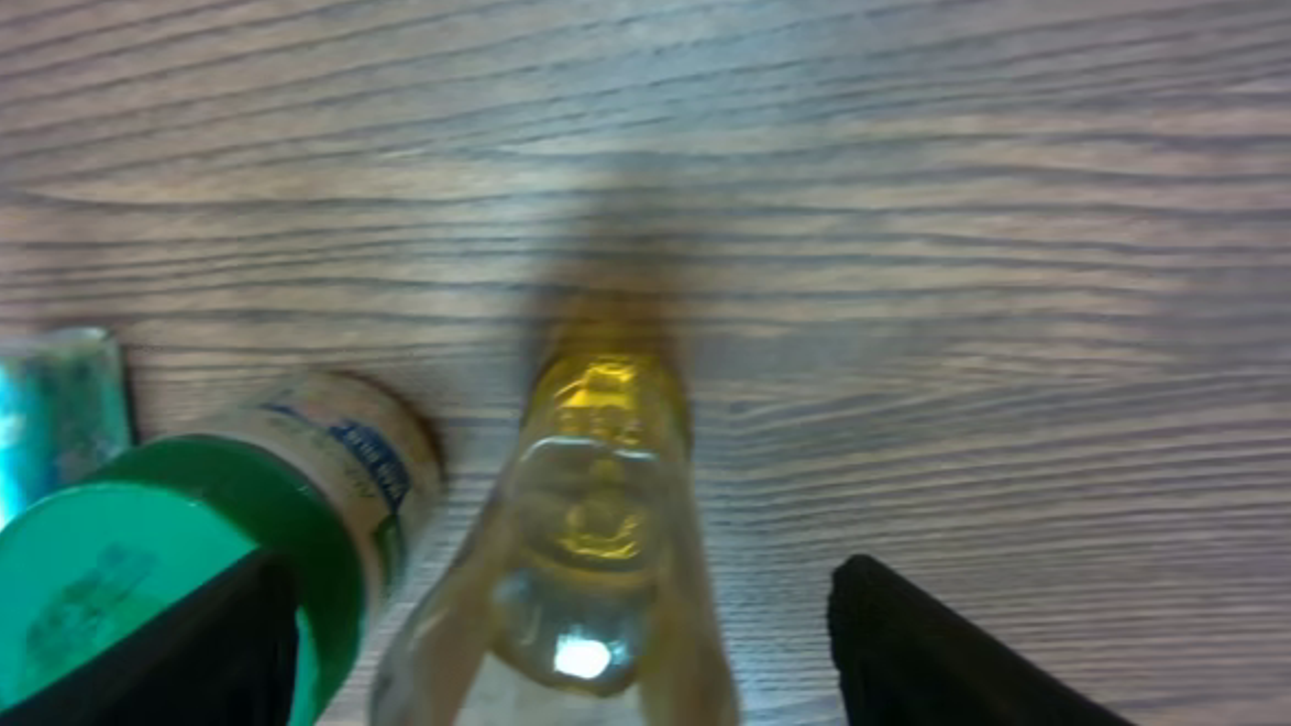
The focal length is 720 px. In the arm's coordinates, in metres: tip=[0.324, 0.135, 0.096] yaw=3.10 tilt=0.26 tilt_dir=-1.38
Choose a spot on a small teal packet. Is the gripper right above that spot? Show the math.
Small teal packet: at (5, 410)
Spot straight below the gripper: (607, 388)
Offset right in the picture: about -0.139 m
Offset up in the picture: about 0.002 m
Picture right, in the arm's axes = (cos(yaw), sin(yaw)) = (cos(3.10), sin(3.10)) = (-0.999, 0.042)
Picture up, in the arm's axes = (-sin(yaw), cos(yaw)) = (-0.042, -0.999)
Move = offset right * picture right + offset up * picture up = -0.139 * (-0.999, 0.042) + 0.002 * (-0.042, -0.999) = (0.139, -0.008) m
Target = tip + move = (0.324, 0.135) + (0.139, -0.008) = (0.463, 0.127) m
Length of the move = sqrt(0.139^2 + (-0.008)^2) = 0.139 m
Lined up (within 0.02 m)? 0.139 >= 0.02, so no
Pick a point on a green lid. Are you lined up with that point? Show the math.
Green lid: at (128, 540)
Spot straight below the gripper: (607, 388)
Offset right in the picture: about -0.081 m
Offset up in the picture: about -0.007 m
Picture right, in the arm's axes = (cos(yaw), sin(yaw)) = (cos(3.10), sin(3.10)) = (-0.999, 0.042)
Picture up, in the arm's axes = (-sin(yaw), cos(yaw)) = (-0.042, -0.999)
Move = offset right * picture right + offset up * picture up = -0.081 * (-0.999, 0.042) + (-0.007) * (-0.042, -0.999) = (0.081, 0.004) m
Target = tip + move = (0.324, 0.135) + (0.081, 0.004) = (0.405, 0.139) m
Length of the move = sqrt(0.081^2 + 0.004^2) = 0.081 m
Lined up (within 0.02 m)? 0.081 >= 0.02, so no
